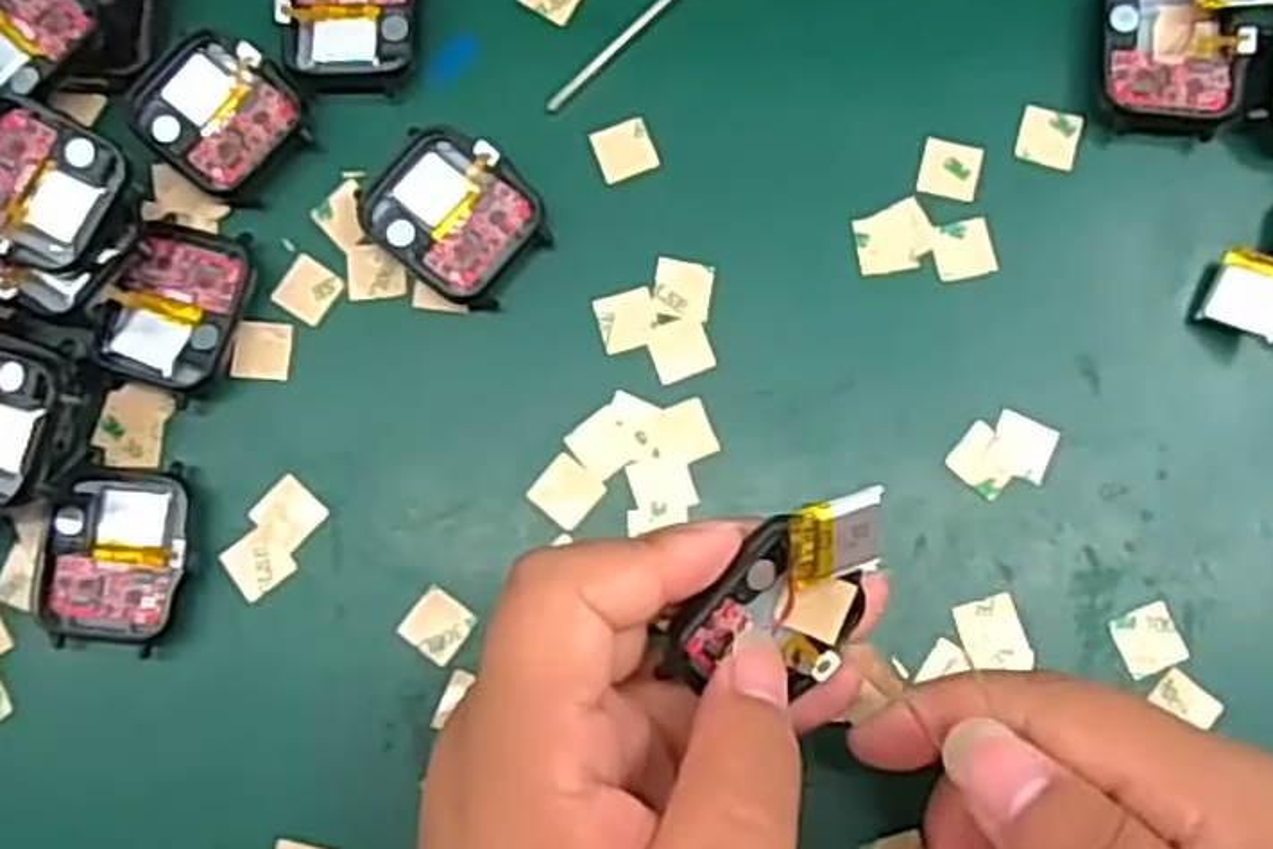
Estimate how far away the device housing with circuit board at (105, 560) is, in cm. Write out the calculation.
Endpoints: (111, 467), (112, 645)
Real size: about 4.6 cm
Size in the image = sqrt((112 - 111)^2 + (645 - 467)^2) = 178 px
Focal length: about 1200 px
Distance from the camera = focal length * real size / size in the image = 1200 * 4.6 / 178 = 31.0 cm
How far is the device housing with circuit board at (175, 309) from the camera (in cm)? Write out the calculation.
Endpoints: (197, 230), (149, 385)
Real size: about 4.3 cm
Size in the image = sqrt((197 - 149)^2 + (385 - 230)^2) = 162 px
Distance from the camera = focal length * real size / size in the image = 1200 * 4.3 / 162 = 31.9 cm
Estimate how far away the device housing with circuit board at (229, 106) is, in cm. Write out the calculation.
Endpoints: (163, 59), (271, 166)
Real size: about 4.2 cm
Size in the image = sqrt((271 - 163)^2 + (166 - 59)^2) = 152 px
Distance from the camera = focal length * real size / size in the image = 1200 * 4.2 / 152 = 33.2 cm
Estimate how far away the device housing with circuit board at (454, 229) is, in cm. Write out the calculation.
Endpoints: (393, 160), (515, 267)
Real size: about 4.3 cm
Size in the image = sqrt((515 - 393)^2 + (267 - 160)^2) = 162 px
Distance from the camera = focal length * real size / size in the image = 1200 * 4.3 / 162 = 31.9 cm
